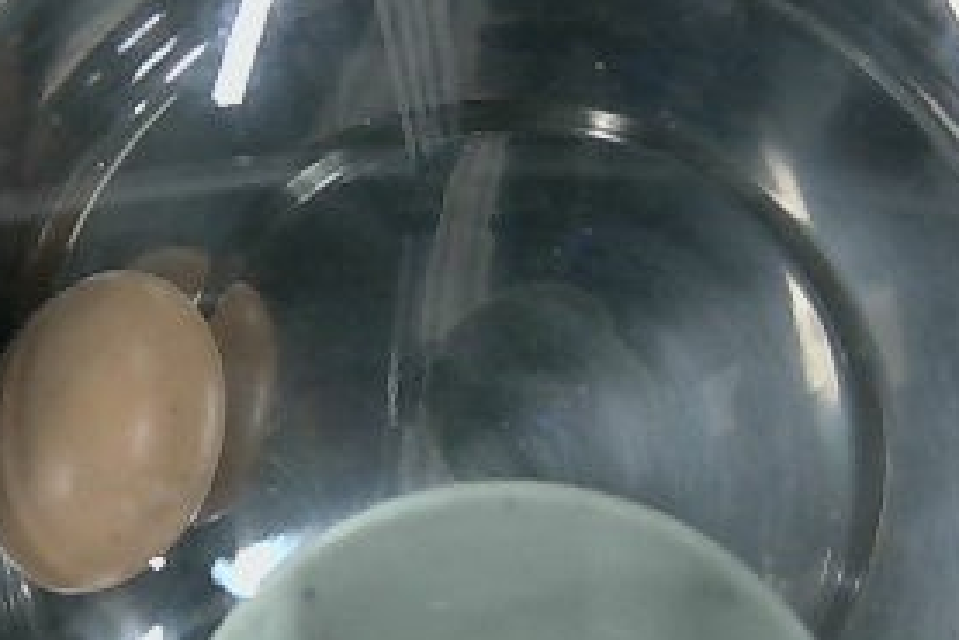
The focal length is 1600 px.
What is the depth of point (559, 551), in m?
0.16
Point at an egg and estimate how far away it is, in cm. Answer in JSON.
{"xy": [98, 437], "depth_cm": 26.8}
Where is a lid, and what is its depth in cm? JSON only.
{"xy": [704, 102], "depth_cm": 27.3}
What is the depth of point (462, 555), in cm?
15.9
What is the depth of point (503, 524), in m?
0.16
